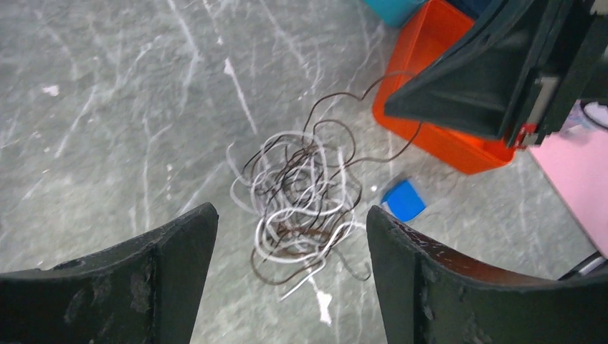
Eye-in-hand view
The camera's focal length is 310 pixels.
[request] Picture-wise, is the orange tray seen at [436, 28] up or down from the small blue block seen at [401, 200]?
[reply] up
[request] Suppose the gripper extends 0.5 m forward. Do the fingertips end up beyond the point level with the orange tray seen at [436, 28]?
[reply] yes
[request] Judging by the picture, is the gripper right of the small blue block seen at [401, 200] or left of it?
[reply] left
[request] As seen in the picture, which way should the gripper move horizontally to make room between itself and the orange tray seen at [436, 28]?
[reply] left
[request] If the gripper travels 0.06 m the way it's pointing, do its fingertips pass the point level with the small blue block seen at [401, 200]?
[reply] no
